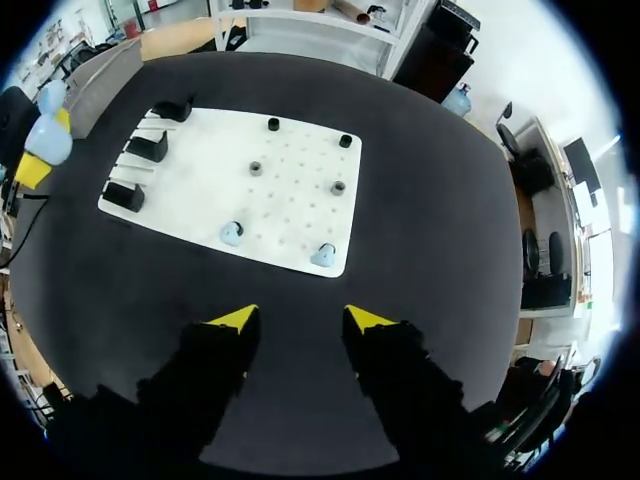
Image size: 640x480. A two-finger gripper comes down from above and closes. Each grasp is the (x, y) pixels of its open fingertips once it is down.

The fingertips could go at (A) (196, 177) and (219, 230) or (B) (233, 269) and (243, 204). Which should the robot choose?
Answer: B

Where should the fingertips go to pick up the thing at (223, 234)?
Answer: [[215, 235], [255, 236]]

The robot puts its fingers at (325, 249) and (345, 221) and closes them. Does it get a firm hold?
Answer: No

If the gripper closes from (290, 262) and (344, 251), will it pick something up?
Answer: Yes

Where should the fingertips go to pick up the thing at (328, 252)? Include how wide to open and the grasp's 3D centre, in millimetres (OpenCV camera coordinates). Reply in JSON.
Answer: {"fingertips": [[307, 242], [331, 278]], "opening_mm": 38, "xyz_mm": [10, 23, 181]}

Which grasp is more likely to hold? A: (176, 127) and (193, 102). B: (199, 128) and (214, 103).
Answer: A

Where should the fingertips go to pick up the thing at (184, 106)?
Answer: [[170, 129], [183, 100]]

